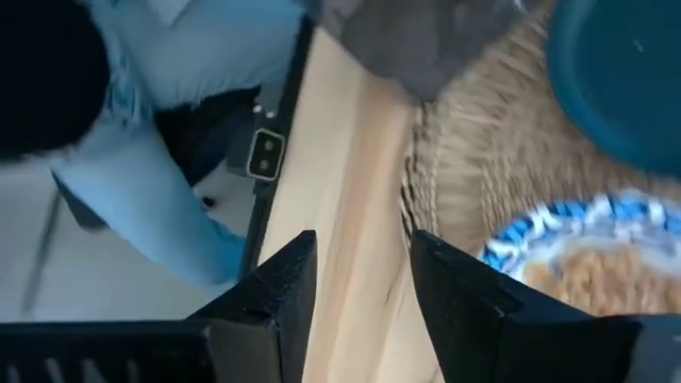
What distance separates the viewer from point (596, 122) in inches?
9.12

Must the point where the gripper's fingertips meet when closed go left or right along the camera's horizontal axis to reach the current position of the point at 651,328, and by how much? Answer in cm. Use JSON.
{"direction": "right", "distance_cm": 2.3}

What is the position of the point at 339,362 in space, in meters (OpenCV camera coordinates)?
(0.000, 0.150, 0.307)

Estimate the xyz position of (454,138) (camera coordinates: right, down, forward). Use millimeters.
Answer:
(95, -45, 285)

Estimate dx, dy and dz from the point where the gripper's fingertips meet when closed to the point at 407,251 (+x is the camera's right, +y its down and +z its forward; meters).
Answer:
(0.045, 0.030, 0.179)

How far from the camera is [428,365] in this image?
0.280 meters

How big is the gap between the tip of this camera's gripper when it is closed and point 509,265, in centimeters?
16.5

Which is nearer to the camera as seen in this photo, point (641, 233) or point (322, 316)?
point (641, 233)

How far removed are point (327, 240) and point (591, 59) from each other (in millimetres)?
250

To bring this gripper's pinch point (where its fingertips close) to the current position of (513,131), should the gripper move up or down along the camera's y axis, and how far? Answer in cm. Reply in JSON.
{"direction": "up", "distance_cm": 6.7}

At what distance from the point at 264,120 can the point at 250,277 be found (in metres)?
0.260

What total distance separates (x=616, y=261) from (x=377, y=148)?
0.631 ft

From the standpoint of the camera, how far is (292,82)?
349 mm

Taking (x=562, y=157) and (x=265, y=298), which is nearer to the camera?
(x=265, y=298)

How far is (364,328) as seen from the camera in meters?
0.302

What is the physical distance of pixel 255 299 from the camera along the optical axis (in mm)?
63

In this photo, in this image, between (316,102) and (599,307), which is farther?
(316,102)

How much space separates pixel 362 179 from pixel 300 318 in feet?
0.795

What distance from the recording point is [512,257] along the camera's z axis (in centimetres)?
22.8

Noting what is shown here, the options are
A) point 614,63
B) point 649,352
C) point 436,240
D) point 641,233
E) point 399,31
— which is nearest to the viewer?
point 649,352

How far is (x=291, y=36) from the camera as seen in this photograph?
358mm

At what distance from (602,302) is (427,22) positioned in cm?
25.4

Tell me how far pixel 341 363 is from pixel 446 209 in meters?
0.165

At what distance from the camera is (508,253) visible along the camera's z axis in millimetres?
223

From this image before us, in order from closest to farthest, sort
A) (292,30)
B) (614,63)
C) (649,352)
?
1. (649,352)
2. (614,63)
3. (292,30)

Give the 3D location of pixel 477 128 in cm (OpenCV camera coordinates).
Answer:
(11.1, -5.3, 27.9)

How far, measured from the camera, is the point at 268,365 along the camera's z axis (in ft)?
0.171
